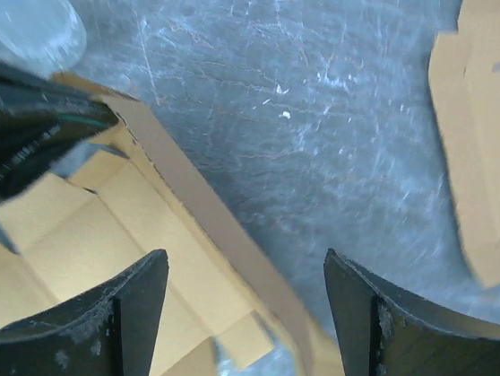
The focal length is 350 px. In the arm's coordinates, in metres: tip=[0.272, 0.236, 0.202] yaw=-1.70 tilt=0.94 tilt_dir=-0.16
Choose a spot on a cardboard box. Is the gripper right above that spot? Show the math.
Cardboard box: pixel (79, 229)
Where the gripper would land: (239, 245)
Gap right in the picture ≈ -0.149 m
Gap up in the picture ≈ 0.018 m
Picture right, in the arm's axes = (cos(yaw), sin(yaw)) = (cos(-1.70), sin(-1.70)) = (-0.129, -0.992)
Picture up, in the arm's axes = (-sin(yaw), cos(yaw)) = (0.992, -0.129)
Move = gap right × picture right + gap up × picture up = -0.149 × (-0.129, -0.992) + 0.018 × (0.992, -0.129) = (0.037, 0.145) m
Goal = tip + move = (0.272, 0.236) + (0.037, 0.145) = (0.309, 0.381) m
Distance to move = √(0.037² + 0.145²) = 0.150 m
Lined up (within 0.02 m)? 0.150 ≥ 0.02, so no
